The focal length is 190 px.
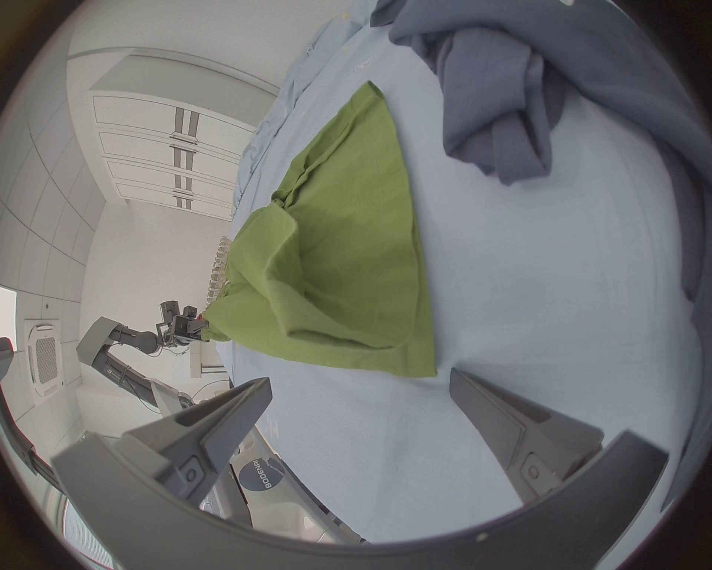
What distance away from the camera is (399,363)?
98 mm

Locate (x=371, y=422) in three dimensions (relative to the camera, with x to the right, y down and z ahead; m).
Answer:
(0.010, 0.090, 0.109)

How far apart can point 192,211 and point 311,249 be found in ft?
8.896

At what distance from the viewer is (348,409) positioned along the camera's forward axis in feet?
0.414

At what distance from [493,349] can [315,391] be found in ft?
0.489

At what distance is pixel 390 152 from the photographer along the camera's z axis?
4.75 inches

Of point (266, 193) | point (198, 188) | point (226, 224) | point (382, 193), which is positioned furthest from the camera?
point (226, 224)

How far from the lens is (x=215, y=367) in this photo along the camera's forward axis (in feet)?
8.831

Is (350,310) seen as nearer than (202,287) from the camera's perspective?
Yes

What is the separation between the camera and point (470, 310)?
78 mm

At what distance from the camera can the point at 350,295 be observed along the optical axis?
12.7cm

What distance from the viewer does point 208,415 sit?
47mm

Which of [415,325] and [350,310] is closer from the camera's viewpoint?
[415,325]

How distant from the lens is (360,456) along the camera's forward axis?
4.34 inches

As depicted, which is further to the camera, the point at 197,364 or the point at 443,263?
the point at 197,364

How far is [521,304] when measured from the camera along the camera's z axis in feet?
0.205

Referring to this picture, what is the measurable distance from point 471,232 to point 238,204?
4.541ft

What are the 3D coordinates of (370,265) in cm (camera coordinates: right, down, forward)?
(1.0, -1.2, 11.9)

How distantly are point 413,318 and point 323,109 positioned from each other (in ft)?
1.197

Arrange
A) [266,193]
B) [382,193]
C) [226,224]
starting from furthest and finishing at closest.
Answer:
[226,224] > [266,193] > [382,193]

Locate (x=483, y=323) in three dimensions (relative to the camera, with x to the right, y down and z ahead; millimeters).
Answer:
(56, 16, 73)

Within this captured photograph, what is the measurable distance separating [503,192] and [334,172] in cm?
13.9

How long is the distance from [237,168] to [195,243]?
4.890ft
